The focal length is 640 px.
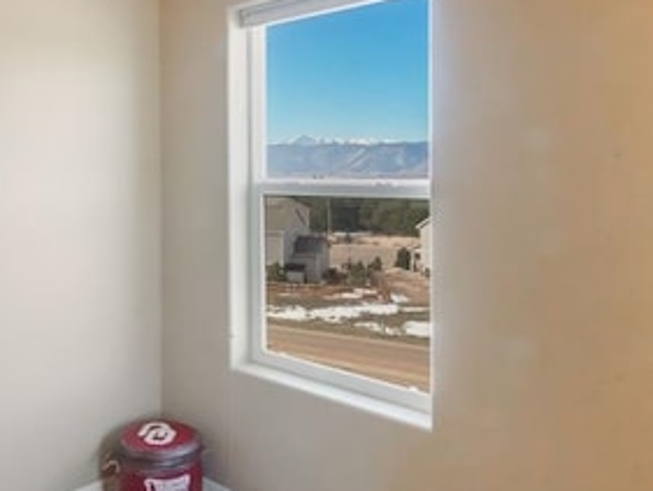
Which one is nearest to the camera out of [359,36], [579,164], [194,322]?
[579,164]

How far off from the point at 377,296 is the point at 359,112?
2.25 ft

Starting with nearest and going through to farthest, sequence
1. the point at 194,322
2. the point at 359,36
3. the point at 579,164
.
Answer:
the point at 579,164 → the point at 359,36 → the point at 194,322

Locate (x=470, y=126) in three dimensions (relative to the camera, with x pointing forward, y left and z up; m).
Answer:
(2.03, -0.42, 0.37)

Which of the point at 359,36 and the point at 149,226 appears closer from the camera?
the point at 359,36

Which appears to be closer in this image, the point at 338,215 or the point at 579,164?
the point at 579,164

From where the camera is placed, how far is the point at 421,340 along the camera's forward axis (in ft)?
7.72

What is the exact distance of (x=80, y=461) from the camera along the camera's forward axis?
2.73m

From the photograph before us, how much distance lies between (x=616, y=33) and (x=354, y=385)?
145 cm

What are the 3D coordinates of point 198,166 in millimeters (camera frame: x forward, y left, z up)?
(2761, 572, 353)

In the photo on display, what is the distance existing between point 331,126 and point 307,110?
14cm

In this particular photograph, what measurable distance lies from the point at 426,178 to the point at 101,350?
158cm

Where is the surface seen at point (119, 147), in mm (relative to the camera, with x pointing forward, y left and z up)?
(2740, 932, 438)

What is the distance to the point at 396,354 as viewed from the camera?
243 cm

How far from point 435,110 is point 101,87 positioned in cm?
145

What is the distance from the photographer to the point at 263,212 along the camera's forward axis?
274 centimetres

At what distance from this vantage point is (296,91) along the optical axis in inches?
102

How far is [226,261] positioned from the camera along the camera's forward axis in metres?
2.71

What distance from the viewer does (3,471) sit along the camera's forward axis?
2455 mm

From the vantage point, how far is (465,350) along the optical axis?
2121 mm

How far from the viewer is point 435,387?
2.20 m

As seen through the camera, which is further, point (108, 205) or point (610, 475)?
point (108, 205)

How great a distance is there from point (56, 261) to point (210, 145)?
2.66 ft
